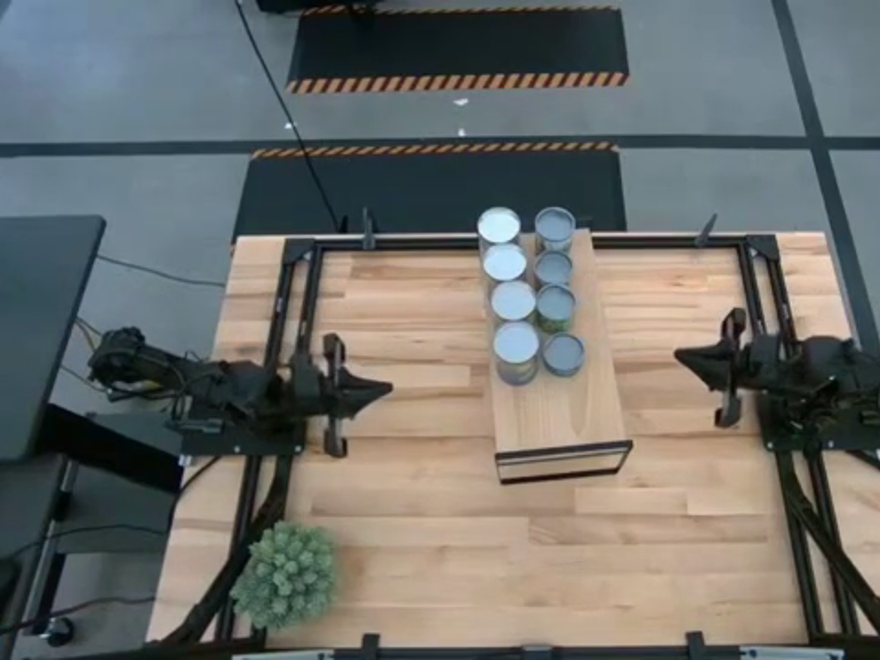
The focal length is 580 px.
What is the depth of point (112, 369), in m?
0.906
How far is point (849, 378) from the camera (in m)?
0.851
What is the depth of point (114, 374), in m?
0.915
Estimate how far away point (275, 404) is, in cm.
83.9
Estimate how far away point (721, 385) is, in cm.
85.4
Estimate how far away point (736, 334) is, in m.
0.893
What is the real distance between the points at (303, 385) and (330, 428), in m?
0.073
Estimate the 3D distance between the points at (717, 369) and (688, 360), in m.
0.043
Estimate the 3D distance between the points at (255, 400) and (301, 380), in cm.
6.6
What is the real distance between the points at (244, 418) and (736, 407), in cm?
72.8
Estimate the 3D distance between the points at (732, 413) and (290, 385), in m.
0.628
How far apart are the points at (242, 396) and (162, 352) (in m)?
0.222
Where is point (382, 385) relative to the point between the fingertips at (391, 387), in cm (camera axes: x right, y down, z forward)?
-1.2, -0.3, -0.7
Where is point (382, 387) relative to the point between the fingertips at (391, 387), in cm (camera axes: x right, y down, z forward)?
-1.2, -0.1, -0.8
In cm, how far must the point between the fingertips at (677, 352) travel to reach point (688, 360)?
2.0
